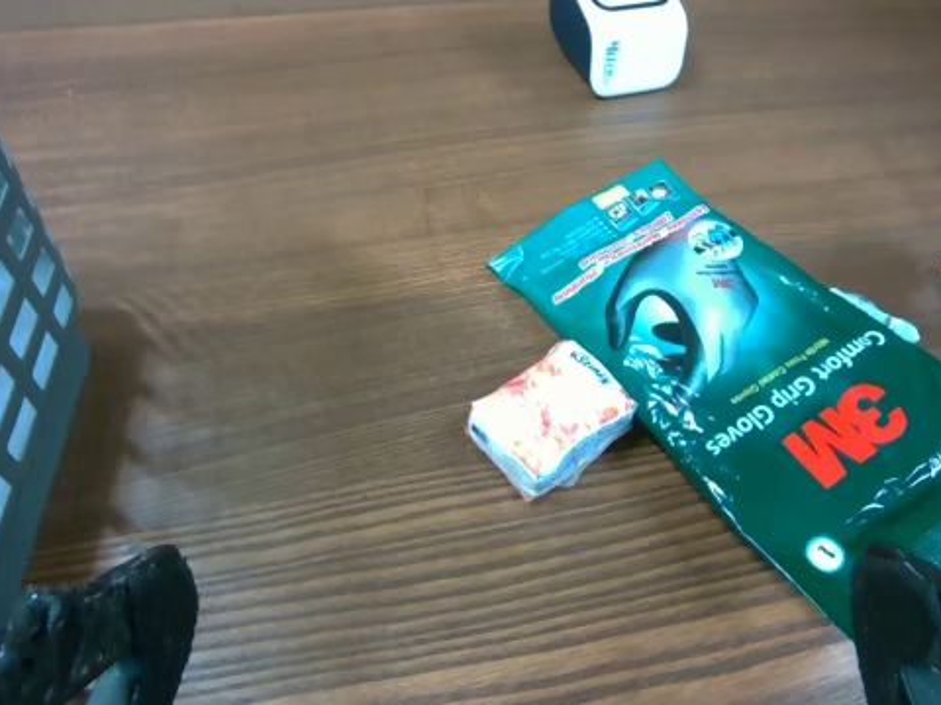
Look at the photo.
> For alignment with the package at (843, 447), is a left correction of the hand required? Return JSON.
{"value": false}
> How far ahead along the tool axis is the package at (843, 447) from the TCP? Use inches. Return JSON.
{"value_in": 7.8}
